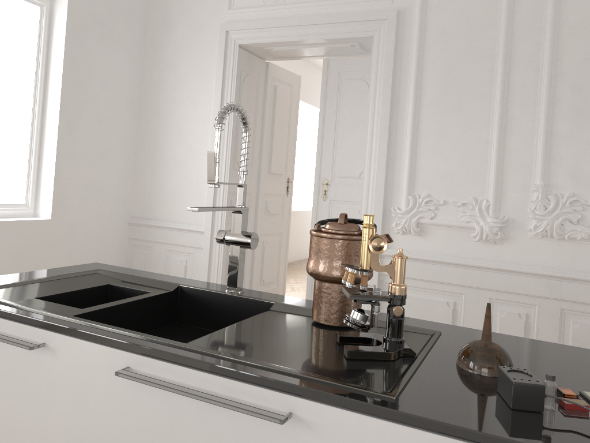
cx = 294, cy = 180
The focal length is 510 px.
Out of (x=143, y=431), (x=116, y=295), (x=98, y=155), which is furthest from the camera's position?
(x=98, y=155)

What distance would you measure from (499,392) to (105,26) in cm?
438

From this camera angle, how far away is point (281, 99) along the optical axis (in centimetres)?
514

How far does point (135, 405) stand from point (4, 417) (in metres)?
0.40

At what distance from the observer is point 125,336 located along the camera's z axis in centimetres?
107

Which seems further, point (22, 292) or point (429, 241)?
point (429, 241)

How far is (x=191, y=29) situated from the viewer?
4630 mm

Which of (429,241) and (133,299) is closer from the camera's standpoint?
(133,299)

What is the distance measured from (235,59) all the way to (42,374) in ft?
11.8

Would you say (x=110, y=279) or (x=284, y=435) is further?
(x=110, y=279)

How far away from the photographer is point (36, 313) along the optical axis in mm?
1195

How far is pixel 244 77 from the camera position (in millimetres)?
4591

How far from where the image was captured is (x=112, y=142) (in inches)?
179

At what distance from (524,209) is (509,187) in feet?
0.58

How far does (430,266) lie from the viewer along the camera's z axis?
363 centimetres

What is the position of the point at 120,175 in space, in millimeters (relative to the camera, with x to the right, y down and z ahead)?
(-1603, -52, 4670)

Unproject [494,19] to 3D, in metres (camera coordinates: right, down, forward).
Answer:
(1.38, -1.12, 3.54)

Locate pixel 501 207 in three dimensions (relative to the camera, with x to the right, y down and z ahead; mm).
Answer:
(1408, 185, 3471)

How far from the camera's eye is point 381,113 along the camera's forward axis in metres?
3.80

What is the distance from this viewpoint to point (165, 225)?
4.61 meters

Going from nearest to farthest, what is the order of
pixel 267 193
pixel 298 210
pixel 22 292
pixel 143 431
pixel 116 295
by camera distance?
pixel 143 431, pixel 22 292, pixel 116 295, pixel 267 193, pixel 298 210

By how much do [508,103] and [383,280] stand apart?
1.53 meters

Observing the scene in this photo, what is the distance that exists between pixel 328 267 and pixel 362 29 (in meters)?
3.04
